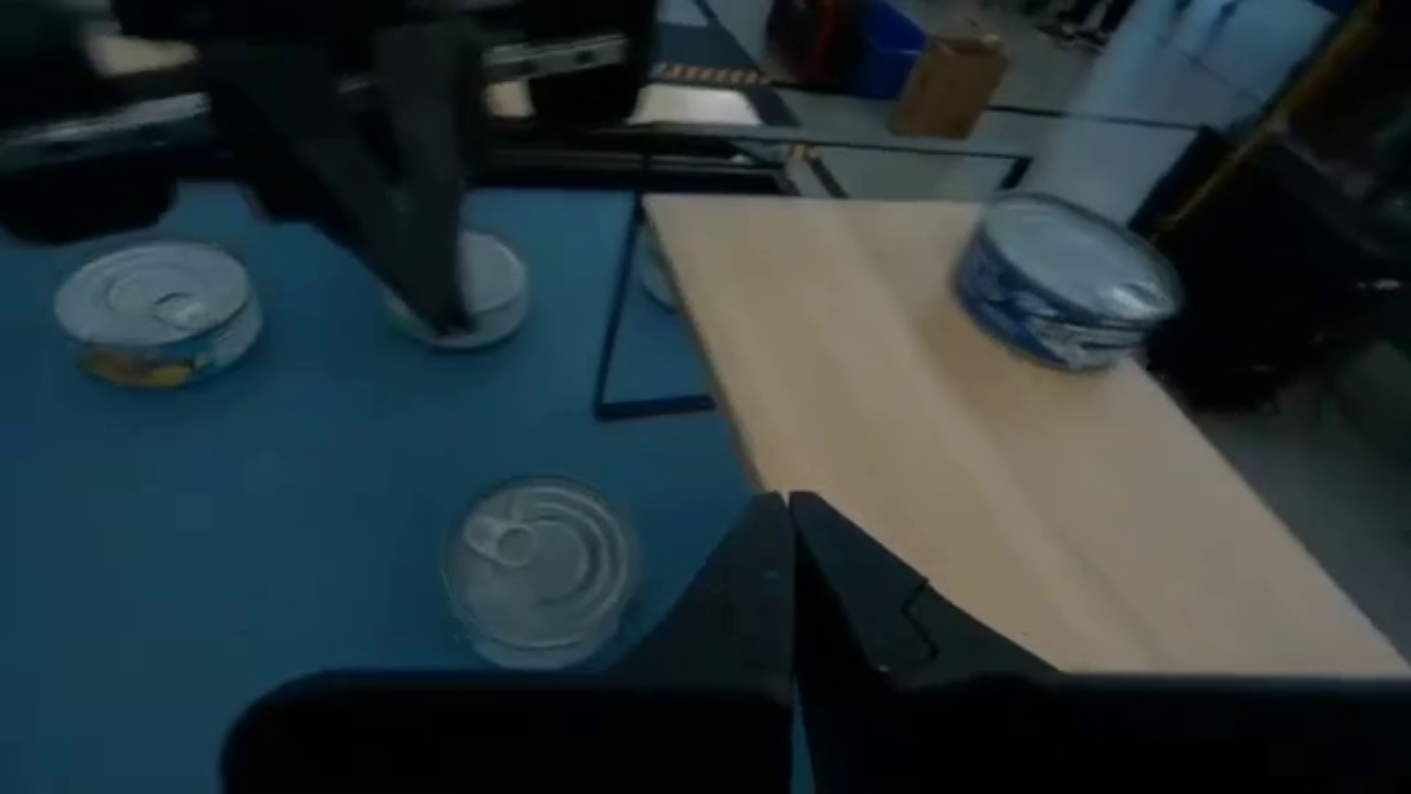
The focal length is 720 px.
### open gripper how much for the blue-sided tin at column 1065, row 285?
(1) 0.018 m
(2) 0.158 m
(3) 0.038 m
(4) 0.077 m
(4) 0.077 m

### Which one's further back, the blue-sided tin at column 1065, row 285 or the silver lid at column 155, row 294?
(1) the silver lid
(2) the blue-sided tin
(1) the silver lid

